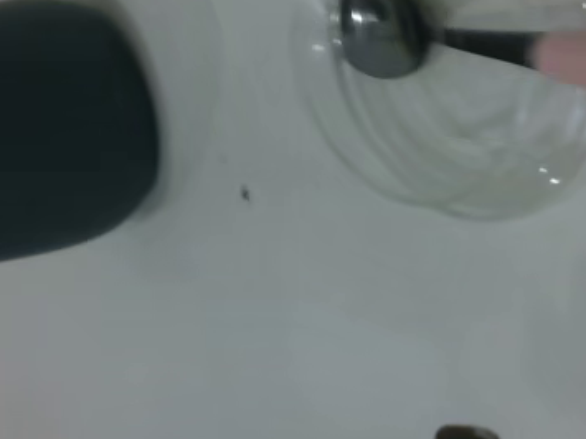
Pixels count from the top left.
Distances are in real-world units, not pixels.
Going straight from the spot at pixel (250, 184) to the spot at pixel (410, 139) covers eight centimetres.
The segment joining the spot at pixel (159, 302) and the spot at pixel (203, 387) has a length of four centimetres.
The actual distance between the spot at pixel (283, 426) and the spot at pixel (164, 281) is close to eight centimetres.
